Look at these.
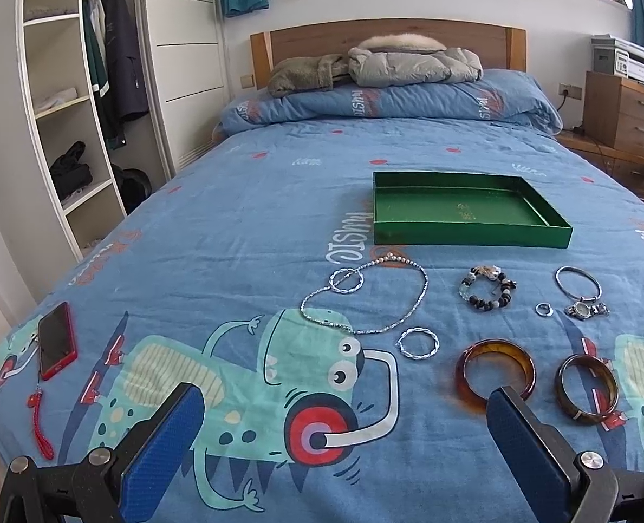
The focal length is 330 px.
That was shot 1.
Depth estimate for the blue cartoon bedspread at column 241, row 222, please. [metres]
0.58 m.
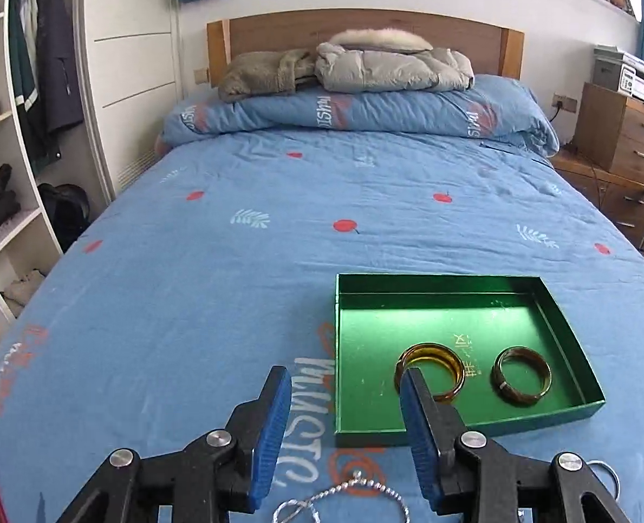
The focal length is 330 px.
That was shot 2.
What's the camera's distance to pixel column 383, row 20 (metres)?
1.25 m.
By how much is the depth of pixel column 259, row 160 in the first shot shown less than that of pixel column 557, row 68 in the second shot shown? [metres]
0.32 m.
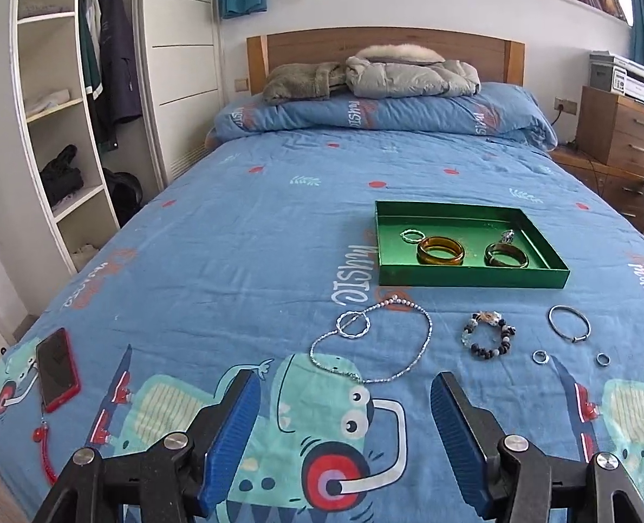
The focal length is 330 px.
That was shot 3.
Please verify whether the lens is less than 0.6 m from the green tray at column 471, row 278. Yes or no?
Yes.
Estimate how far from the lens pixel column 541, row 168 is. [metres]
0.95 m.
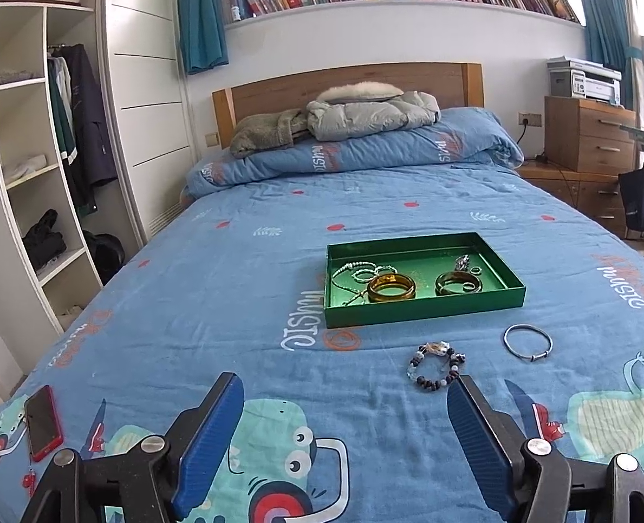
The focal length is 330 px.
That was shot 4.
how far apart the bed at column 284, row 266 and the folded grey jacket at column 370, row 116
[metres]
0.97 m.
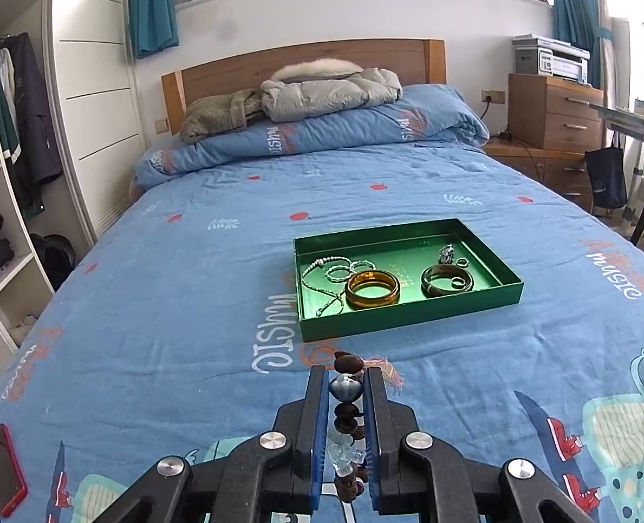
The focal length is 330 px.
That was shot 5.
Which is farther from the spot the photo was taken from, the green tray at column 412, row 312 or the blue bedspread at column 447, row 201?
The blue bedspread.
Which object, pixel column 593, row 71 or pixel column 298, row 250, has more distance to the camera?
Pixel column 593, row 71.
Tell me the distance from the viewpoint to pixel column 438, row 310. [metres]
0.39 m.
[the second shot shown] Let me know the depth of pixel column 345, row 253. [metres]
0.52 m.
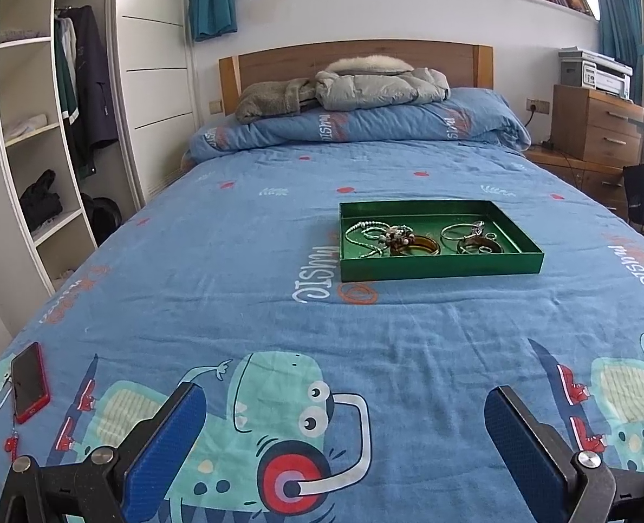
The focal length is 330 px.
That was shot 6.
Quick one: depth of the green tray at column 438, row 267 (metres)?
0.42 m.
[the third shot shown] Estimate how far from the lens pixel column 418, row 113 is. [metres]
1.27 m.
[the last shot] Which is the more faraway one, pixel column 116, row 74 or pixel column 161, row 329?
Pixel column 116, row 74.
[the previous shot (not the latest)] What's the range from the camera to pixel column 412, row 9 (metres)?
1.43 m.
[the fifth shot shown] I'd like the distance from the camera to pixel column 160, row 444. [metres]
0.29 m.
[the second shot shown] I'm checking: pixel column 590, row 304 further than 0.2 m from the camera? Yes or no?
Yes.
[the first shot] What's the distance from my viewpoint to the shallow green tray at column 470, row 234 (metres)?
0.42 m.
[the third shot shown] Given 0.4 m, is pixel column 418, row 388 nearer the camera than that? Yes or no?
Yes.
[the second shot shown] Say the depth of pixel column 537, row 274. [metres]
0.47 m.
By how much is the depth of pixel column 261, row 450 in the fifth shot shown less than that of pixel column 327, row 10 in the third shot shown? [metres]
1.42 m.
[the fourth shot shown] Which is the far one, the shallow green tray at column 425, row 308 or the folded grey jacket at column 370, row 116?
The folded grey jacket.
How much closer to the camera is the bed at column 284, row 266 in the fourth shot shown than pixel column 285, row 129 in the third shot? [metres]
0.74 m.
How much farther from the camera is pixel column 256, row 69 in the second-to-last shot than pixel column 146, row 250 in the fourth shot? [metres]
0.58 m.
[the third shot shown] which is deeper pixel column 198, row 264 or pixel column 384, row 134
Pixel column 384, row 134.
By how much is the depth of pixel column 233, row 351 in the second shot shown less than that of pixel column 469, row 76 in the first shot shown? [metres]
0.84 m.
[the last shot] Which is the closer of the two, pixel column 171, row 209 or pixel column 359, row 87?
Pixel column 171, row 209.
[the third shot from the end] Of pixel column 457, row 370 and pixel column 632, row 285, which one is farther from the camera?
Pixel column 632, row 285.
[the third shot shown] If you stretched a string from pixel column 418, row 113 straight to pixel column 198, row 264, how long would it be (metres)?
1.14 m.
